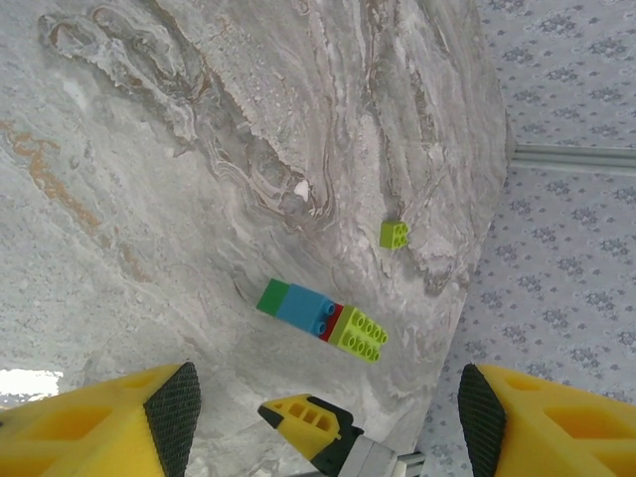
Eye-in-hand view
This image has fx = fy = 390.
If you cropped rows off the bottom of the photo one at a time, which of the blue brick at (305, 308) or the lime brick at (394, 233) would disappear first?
The blue brick.
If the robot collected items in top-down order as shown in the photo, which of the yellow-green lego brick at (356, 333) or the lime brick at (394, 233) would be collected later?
The yellow-green lego brick.
